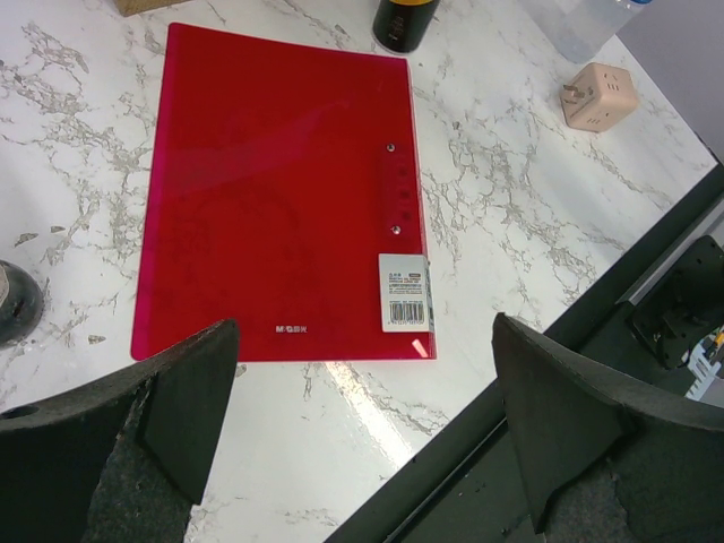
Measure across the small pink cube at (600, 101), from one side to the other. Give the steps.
Real size ≈ 7.6 cm
Opposite edges: (580, 73), (616, 123)
Apparent size = √((616 - 580)² + (123 - 73)²) = 62 px
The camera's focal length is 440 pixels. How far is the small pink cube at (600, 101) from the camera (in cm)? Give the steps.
Depth = focal length · real size / apparent size = 440 · 7.6 / 62 = 53.9 cm
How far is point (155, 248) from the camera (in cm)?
34.6
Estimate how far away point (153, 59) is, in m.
0.395
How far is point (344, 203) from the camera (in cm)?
40.6
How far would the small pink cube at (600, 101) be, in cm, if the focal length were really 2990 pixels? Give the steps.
Depth = focal length · real size / apparent size = 2990 · 7.6 / 62 = 366.5 cm
